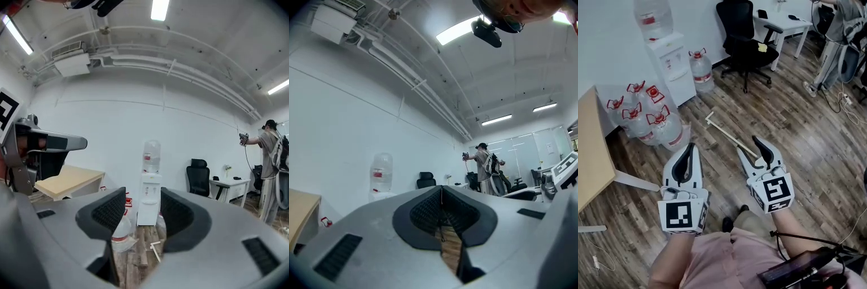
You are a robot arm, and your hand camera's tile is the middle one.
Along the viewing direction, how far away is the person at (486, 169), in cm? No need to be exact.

146 cm

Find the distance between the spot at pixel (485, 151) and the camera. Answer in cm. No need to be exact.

166 cm

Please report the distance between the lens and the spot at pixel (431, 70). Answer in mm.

1983 mm

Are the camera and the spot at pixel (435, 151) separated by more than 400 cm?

No

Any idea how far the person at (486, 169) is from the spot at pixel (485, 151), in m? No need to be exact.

0.42 m

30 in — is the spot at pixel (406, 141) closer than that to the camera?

No

